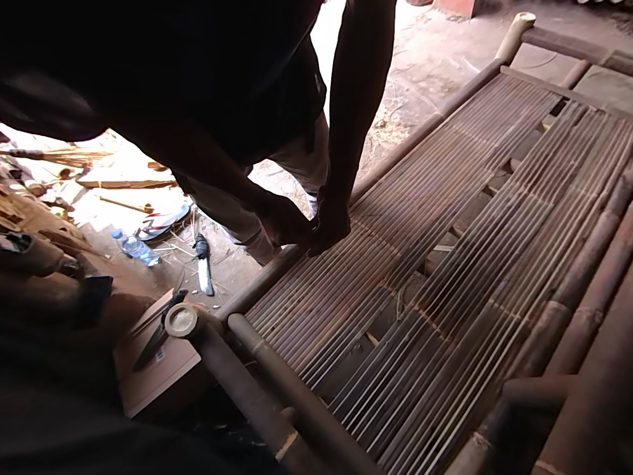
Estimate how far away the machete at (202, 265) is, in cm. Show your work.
Edges: (199, 233), (209, 296)
Actual span ~ 27.9 cm
Apparent span = sqrt((209 - 199)**2 + (296 - 233)**2) = 64 px
Focal length ~ 270 px
Depth = focal length * actual span / apparent span = 270 * 27.9 / 64 = 117.7 cm
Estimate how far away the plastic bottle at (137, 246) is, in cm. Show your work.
Edges: (110, 232), (157, 263)
Actual span ~ 23.3 cm
Apparent span = sqrt((157 - 110)**2 + (263 - 232)**2) = 56 px
Depth = focal length * actual span / apparent span = 270 * 23.3 / 56 = 112.3 cm
